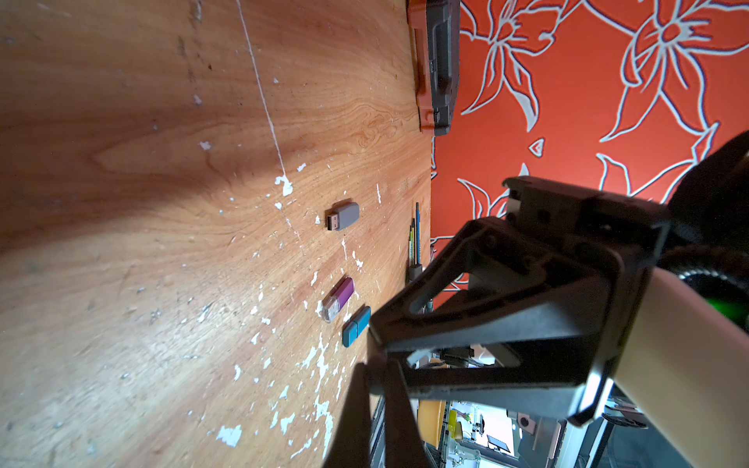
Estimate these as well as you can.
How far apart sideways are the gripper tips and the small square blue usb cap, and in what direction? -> Left: 2.3 centimetres.
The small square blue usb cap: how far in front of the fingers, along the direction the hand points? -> 14.5 centimetres.
